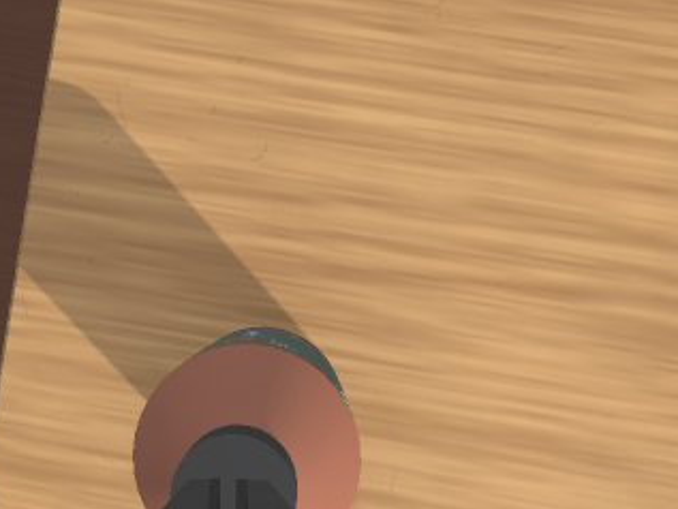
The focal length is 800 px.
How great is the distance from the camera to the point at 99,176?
32.1 centimetres

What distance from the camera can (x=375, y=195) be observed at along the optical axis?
1.069 feet

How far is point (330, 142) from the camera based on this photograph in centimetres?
32.6

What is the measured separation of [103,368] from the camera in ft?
1.043

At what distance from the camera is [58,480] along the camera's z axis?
0.315 meters

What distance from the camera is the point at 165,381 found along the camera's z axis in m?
0.223

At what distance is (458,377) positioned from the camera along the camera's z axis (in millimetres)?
325

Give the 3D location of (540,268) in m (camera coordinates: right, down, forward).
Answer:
(0.079, 0.006, 0.328)

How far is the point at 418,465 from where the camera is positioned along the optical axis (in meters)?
0.322

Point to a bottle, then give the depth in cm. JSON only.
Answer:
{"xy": [266, 407], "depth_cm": 20.7}
